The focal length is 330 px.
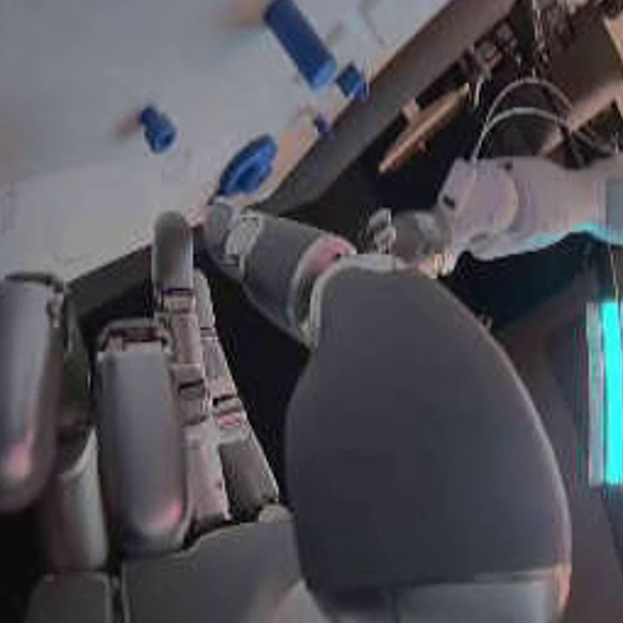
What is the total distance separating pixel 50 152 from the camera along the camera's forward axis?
0.105 metres

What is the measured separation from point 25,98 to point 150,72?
0.056 meters

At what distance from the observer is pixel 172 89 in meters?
0.139

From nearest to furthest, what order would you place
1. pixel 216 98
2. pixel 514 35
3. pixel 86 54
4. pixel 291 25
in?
pixel 86 54, pixel 291 25, pixel 216 98, pixel 514 35

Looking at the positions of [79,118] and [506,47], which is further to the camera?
[506,47]

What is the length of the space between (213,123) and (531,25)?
0.813m

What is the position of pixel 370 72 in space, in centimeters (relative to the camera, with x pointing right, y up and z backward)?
(6.7, 21.3, -32.8)

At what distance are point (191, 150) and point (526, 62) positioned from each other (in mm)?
850

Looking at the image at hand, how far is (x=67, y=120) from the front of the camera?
0.331 ft

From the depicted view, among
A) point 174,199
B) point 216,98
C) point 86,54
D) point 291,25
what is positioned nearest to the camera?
point 86,54

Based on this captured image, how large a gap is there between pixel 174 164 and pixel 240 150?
0.079m

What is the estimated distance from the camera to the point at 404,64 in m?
0.414

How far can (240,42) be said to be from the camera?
151 mm

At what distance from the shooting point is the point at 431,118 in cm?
156.2

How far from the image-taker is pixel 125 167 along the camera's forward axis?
0.160 metres

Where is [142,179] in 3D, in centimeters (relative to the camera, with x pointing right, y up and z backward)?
(-10.5, 6.8, -18.4)

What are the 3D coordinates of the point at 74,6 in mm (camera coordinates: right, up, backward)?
(-73, 79, -70)

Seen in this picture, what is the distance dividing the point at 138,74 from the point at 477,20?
593 mm

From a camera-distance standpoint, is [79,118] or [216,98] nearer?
[79,118]

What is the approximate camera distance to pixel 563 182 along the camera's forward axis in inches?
14.52

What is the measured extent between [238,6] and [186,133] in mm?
74

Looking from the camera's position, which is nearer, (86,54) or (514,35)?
(86,54)

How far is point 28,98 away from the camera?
3.10 inches
